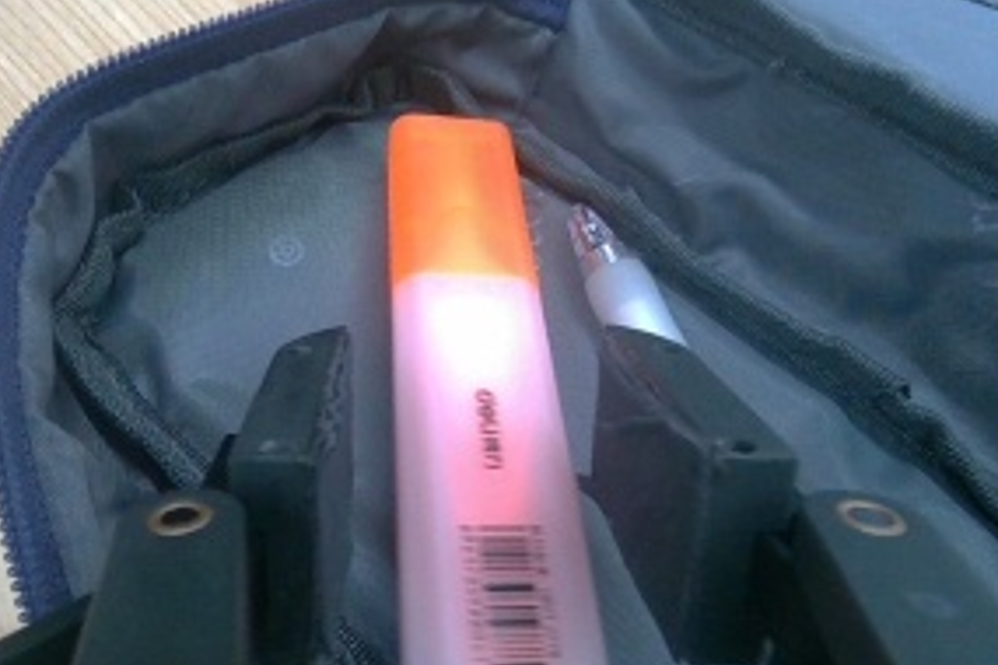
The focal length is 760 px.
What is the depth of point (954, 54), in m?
0.138
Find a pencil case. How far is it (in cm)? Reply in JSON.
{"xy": [852, 138], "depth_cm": 12.9}
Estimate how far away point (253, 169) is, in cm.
15.0
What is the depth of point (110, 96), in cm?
11.9
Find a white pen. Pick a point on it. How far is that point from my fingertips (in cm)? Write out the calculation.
Where the fingertips would meet: at (472, 390), depth ≈ 11.2 cm
White pen: at (628, 302), depth ≈ 13.0 cm
Forward = object depth − fingertip depth = 13.0 − 11.2 = 1.8 cm
Right of the fingertips ≈ 2.8 cm
Down from the fingertips ≈ -1.4 cm
Total distance = √(forward² + right² + down²) = √(1.8² + 2.8² + (-1.4)²) = 3.6 cm
